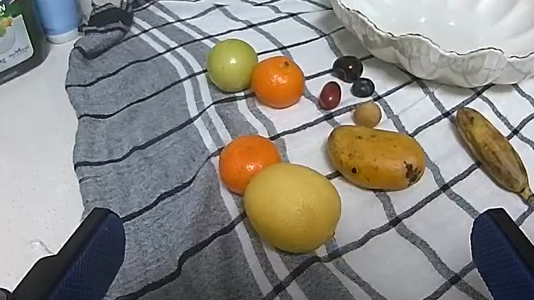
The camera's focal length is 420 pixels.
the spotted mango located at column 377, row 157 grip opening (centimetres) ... 4.5
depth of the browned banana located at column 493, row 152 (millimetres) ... 306
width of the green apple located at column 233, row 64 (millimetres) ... 47
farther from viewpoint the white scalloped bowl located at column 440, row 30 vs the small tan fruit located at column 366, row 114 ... white scalloped bowl
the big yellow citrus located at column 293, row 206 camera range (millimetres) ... 241
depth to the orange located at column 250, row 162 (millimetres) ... 287
